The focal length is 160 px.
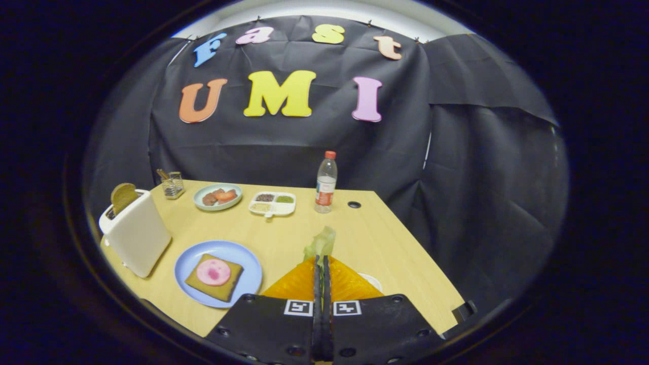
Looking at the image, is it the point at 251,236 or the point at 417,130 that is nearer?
the point at 251,236

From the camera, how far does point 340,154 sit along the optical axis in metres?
0.855

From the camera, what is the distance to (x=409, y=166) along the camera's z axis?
2.882 feet

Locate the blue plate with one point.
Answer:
(188, 259)

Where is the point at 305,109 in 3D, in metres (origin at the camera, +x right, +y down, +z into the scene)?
(-0.119, -0.439, 0.733)

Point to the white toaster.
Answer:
(136, 233)

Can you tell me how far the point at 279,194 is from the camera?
62.2 cm

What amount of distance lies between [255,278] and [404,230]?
0.471 metres

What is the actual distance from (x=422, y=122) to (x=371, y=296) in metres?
0.992

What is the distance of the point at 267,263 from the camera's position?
0.309 metres

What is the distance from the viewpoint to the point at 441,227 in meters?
0.699

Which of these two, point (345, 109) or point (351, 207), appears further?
point (345, 109)

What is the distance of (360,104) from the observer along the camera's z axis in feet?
2.435

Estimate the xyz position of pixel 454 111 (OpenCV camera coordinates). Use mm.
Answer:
(664, -453, 578)

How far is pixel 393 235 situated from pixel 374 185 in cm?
52.5

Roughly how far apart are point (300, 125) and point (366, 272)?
76.1cm

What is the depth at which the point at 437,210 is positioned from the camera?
0.746 metres

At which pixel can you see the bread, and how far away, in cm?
(213, 277), 19.8 cm

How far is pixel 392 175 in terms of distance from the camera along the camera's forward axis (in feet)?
3.016

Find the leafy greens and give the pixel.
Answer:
[320, 242]

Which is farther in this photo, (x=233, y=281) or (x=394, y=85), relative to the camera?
(x=394, y=85)

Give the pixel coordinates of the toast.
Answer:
[123,196]
